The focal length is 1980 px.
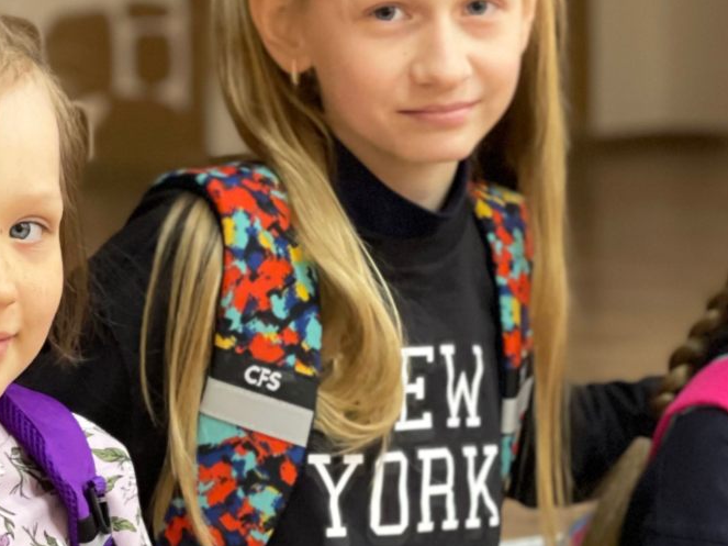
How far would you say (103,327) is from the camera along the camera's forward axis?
1594 mm

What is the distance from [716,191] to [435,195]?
599cm

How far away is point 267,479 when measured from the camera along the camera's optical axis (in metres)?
1.59

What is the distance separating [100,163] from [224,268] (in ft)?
16.9

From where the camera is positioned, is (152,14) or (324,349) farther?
(152,14)

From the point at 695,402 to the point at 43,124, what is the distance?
2.25 ft

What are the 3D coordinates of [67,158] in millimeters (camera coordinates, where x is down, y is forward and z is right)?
(-79, 1386, -206)

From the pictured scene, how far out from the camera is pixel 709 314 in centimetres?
189

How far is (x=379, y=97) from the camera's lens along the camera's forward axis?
1637 millimetres

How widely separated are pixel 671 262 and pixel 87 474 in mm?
4336

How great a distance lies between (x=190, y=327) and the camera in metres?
1.57

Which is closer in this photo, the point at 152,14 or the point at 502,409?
the point at 502,409

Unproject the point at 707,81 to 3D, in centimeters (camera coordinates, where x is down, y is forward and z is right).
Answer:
(-90, 928, 162)

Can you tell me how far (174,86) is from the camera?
673 centimetres

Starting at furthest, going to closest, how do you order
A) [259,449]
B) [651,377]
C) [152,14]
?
1. [152,14]
2. [651,377]
3. [259,449]

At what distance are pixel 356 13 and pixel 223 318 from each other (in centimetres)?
28

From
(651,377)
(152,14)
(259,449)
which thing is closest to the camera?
(259,449)

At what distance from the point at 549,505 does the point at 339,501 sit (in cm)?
26

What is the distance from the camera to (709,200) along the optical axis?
725 cm

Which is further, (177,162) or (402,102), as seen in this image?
(177,162)

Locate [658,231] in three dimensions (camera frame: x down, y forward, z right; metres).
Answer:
(-0.13, 6.31, 0.94)

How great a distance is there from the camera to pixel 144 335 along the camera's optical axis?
1582mm

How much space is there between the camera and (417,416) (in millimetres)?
1678
